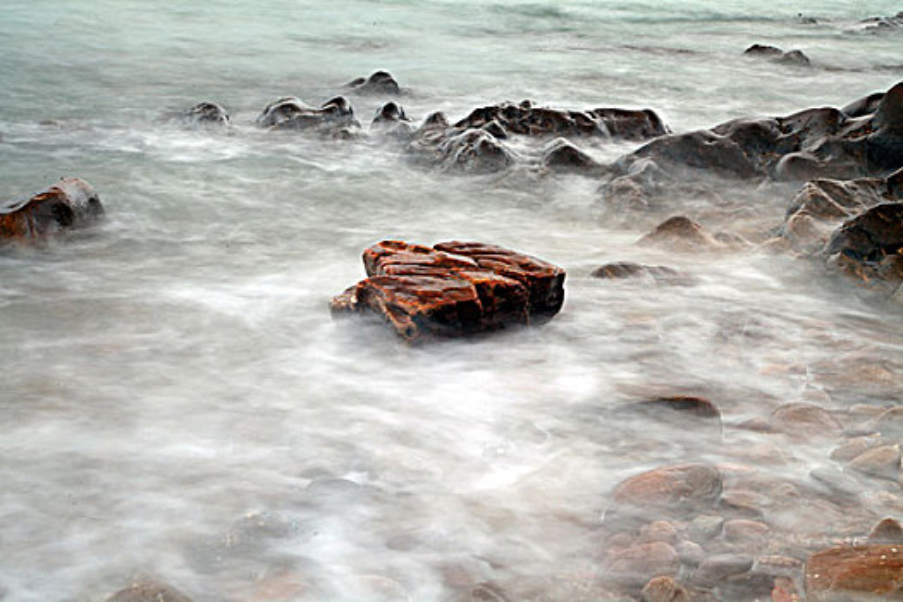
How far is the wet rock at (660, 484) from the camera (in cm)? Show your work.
Edges: (612, 492), (722, 480)
True size ≈ 27.6 cm
Apparent size = sqrt((722 - 612)^2 + (492 - 480)^2) = 111 px
Focal length ≈ 880 px
Depth = focal length * true size / apparent size = 880 * 27.6 / 111 = 218.8 cm
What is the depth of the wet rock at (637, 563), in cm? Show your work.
Edges: (605, 570), (677, 556)
True size ≈ 16.1 cm
Apparent size = sqrt((677 - 605)^2 + (570 - 556)^2) = 73 px
Depth = focal length * true size / apparent size = 880 * 16.1 / 73 = 194.1 cm
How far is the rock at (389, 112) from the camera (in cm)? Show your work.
Edges: (372, 122), (411, 120)
True size ≈ 34.1 cm
Apparent size = sqrt((411 - 372)^2 + (122 - 120)^2) = 39 px
Depth = focal length * true size / apparent size = 880 * 34.1 / 39 = 769.4 cm
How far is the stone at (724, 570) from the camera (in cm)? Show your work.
Edges: (695, 571), (753, 564)
True size ≈ 12.5 cm
Apparent size = sqrt((753 - 695)^2 + (571 - 564)^2) = 58 px
Depth = focal length * true size / apparent size = 880 * 12.5 / 58 = 189.7 cm
